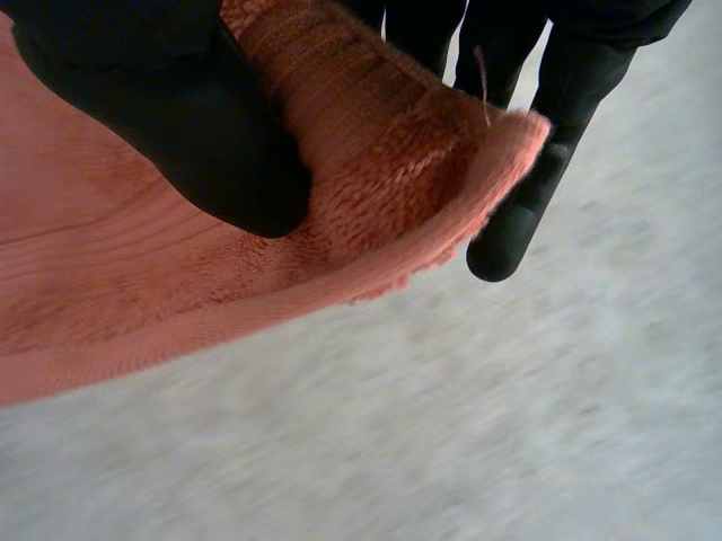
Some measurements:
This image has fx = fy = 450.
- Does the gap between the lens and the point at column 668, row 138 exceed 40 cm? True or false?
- true
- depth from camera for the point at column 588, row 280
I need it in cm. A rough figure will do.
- The camera is 68 cm from the point at column 588, row 280.
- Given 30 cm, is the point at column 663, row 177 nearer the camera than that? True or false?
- false
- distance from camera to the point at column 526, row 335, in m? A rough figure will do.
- Roughly 0.63 m.
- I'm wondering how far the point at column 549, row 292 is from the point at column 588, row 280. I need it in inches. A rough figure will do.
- 3 in or so.
